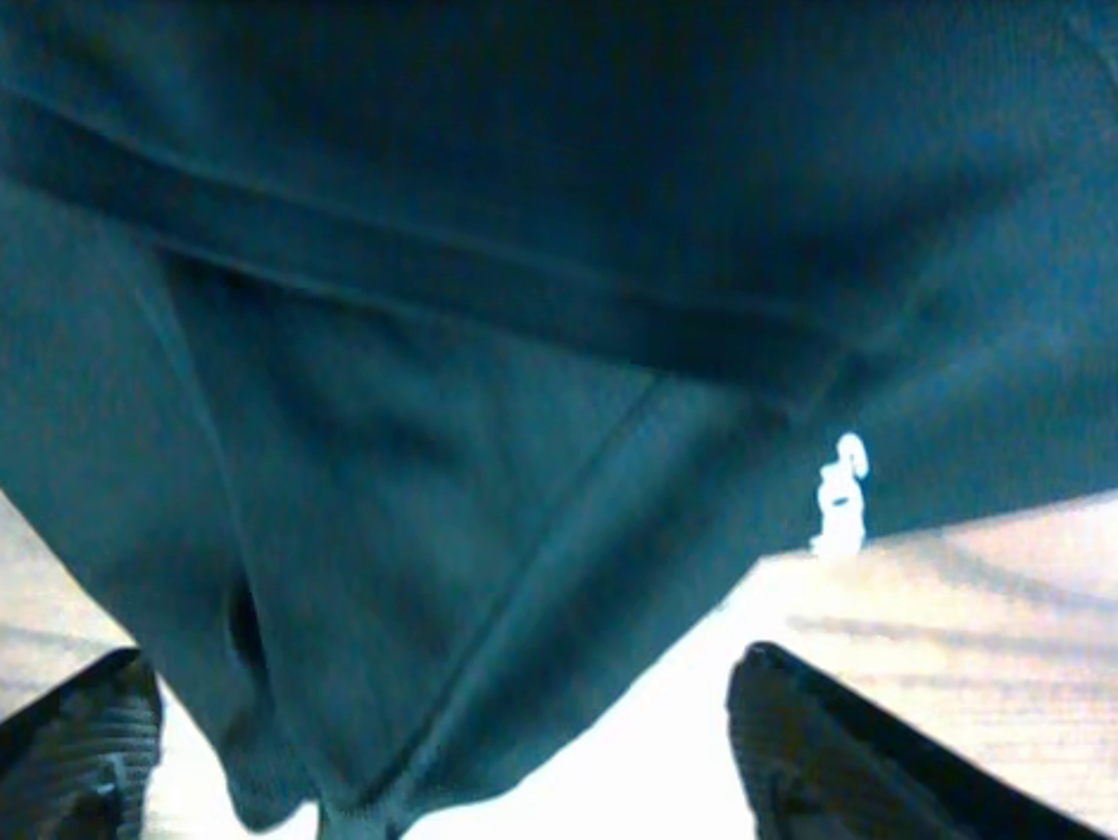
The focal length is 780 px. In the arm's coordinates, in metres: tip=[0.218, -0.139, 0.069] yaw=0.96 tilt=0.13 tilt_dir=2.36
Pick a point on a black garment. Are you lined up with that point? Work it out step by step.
Black garment: at (405, 396)
Where the gripper would land: (435, 460)
Gap right in the image ~ -0.007 m
Gap up in the image ~ 0.015 m
Image right, in the arm's axes = (cos(yaw), sin(yaw)) = (cos(0.96), sin(0.96)) = (0.574, 0.819)
Image up, in the arm's axes = (-sin(yaw), cos(yaw)) = (-0.819, 0.574)
Move = gap right * image right + gap up * image up = -0.007 * (0.574, 0.819) + 0.015 * (-0.819, 0.574) = (-0.016, 0.003) m
Goal = tip + move = (0.218, -0.139) + (-0.016, 0.003) = (0.202, -0.136) m
Length of the move = sqrt((-0.016)**2 + 0.003**2) = 0.016 m
Lined up (within 0.02 m)? 0.016 < 0.02, so yes
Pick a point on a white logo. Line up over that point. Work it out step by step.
White logo: at (838, 496)
Where the gripper would land: (435, 460)
Gap right in the image ~ 0.090 m
Gap up in the image ~ -0.009 m
Image right, in the arm's axes = (cos(yaw), sin(yaw)) = (cos(0.96), sin(0.96)) = (0.574, 0.819)
Image up, in the arm's axes = (-sin(yaw), cos(yaw)) = (-0.819, 0.574)
Move = gap right * image right + gap up * image up = 0.090 * (0.574, 0.819) + (-0.009) * (-0.819, 0.574) = (0.059, 0.069) m
Goal = tip + move = (0.218, -0.139) + (0.059, 0.069) = (0.277, -0.070) m
Length of the move = sqrt(0.059**2 + 0.069**2) = 0.091 m
Already lined up (within 0.02 m)? 0.091 >= 0.02, so no
